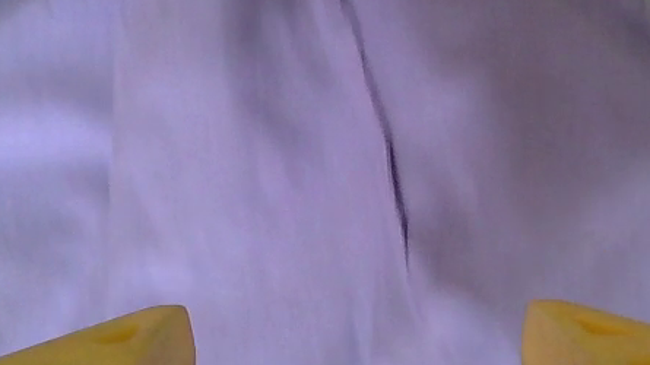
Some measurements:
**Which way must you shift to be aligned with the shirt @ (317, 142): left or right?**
left

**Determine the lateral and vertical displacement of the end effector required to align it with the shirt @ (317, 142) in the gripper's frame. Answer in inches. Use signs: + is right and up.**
[-0.5, -0.9]

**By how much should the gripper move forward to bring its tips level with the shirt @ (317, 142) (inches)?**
4.2

